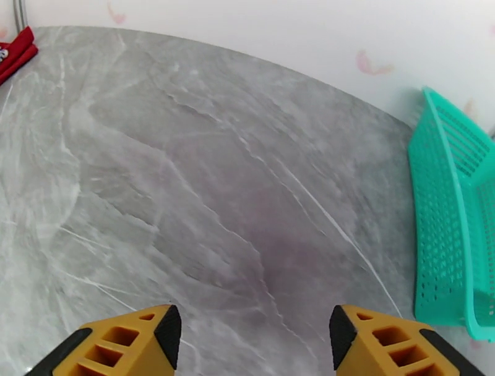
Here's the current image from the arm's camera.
### Tell me how far the end effector's fingertips are from the basket at pixel (458, 200).
[A] 4.6 cm
[B] 2.1 cm
[C] 21.7 cm
[D] 10.0 cm
C

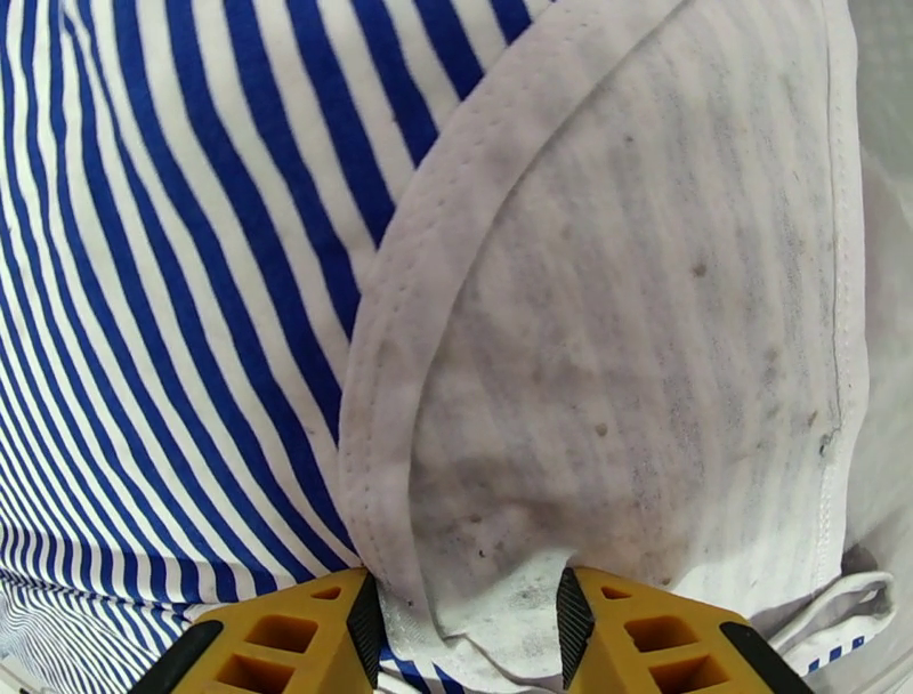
### Tell me how far the end effector's fingertips are from the striped cloth at pixel (210, 160).
[A] 18.3 cm
[B] 9.3 cm
[C] 13.1 cm
B

